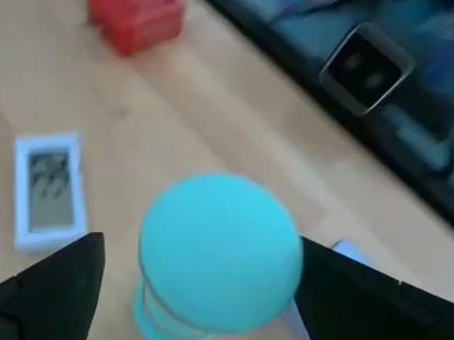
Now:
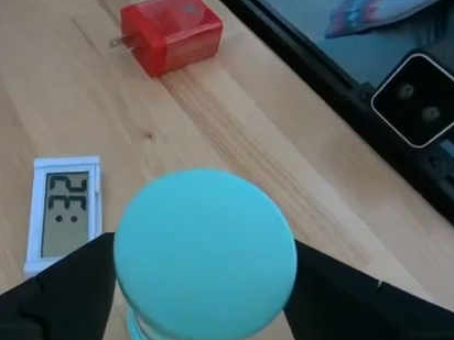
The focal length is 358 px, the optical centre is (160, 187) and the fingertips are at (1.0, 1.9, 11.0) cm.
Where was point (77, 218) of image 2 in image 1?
[61, 194]
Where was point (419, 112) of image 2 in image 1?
[364, 80]
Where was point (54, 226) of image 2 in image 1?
[40, 202]
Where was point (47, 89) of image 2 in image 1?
[20, 73]
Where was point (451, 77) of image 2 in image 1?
[381, 49]
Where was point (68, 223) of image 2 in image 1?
[53, 200]
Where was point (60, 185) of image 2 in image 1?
[41, 163]
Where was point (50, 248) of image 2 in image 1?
[37, 223]
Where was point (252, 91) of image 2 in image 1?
[215, 69]
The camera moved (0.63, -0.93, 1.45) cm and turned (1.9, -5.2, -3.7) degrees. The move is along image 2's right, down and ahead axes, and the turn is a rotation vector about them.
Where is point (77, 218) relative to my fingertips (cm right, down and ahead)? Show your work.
In image 1: (61, 194)
Lens distortion: small
With the camera's turn undone = (61, 194) rotated by (-1.9, 5.2, 3.7) degrees = (95, 200)
Disparity in x = 95 - 77 = 18 px
Pixels from centre = 95 - 160 = -65 px
Depth = (focal length * move right - pixels from centre * move ahead) / disparity = (358 * 0.63 - (-65) * 1.45) / 18 = (225.54 - (-94.25)) / 18 = 319.79 / 18 = 17.8 cm
Right of the camera = (x - centre x) * depth / focal length = (77 - 160) * 17.8 / 358 = -4.1 cm
Down from the camera = (y - centre y) * depth / focal length = (218 - 187) * 17.8 / 358 = 1.5 cm
From the fingertips = (right, down, depth) - fingertips = (-4.1, 1.5, 17.8) - (1.0, 1.9, 11.0) = (-5.1, -0.4, 6.8) cm
Between the fingers? no
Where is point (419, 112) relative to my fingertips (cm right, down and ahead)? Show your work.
In image 1: (364, 80)
Lens distortion: small
With the camera's turn undone = (364, 80) rotated by (-1.9, 5.2, 3.7) degrees = (414, 102)
Disparity in y = 102 - 112 = -10 px
Pixels from centre = 102 - 187 = -85 px
Depth = (focal length * move down - pixels from centre * move ahead) / disparity = (358 * (-0.93) - (-85) * 1.45) / (-10) = (-332.94 - (-123.25)) / (-10) = -209.69 / (-10) = 21.0 cm
Right of the camera ≈ 15.4 cm
Down from the camera ≈ -4.4 cm
From the fingertips = (right, down, depth) - fingertips = (15.4, -4.4, 21.0) - (1.0, 1.9, 11.0) = (14.4, -6.3, 10.0) cm
Between the fingers? no
